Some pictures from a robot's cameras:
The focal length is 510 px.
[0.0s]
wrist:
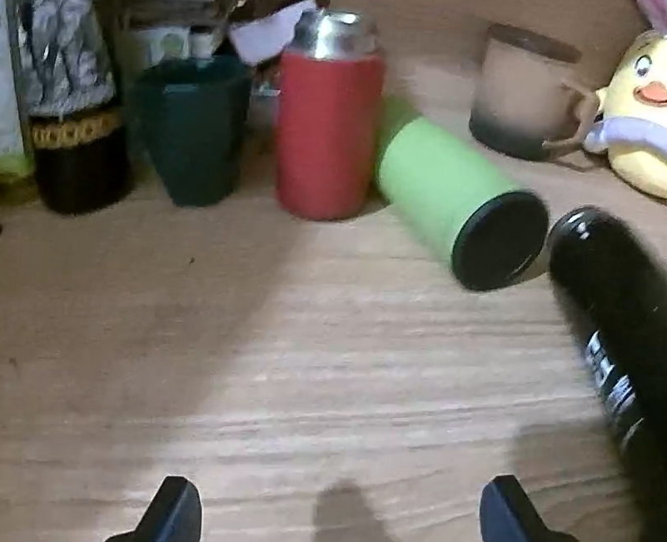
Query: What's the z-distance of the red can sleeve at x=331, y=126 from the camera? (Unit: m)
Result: It's about 0.286 metres away.
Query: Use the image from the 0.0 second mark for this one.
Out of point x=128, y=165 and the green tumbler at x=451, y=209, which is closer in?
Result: The green tumbler at x=451, y=209, by the look of it.
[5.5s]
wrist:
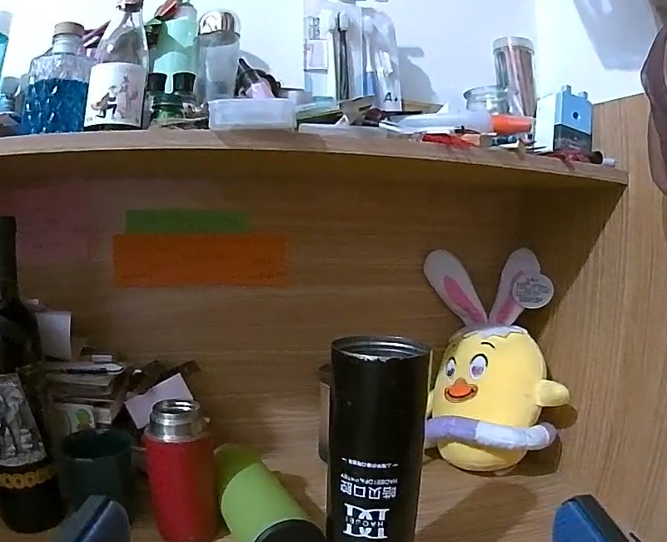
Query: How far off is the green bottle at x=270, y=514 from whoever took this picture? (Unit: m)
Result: I'd say 0.363 metres.
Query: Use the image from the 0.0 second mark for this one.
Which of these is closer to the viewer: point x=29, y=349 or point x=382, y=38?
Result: Point x=29, y=349 is nearer the lens.
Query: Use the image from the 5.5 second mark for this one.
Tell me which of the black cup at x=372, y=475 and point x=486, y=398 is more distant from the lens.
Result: That's point x=486, y=398.
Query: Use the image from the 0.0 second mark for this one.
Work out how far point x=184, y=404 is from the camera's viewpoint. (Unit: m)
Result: The camera is 0.202 metres from point x=184, y=404.
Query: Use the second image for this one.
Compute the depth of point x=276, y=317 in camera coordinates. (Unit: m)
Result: Maybe 0.624 metres.
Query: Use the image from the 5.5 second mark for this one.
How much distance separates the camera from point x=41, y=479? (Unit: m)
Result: Point x=41, y=479 sits about 0.387 metres away.
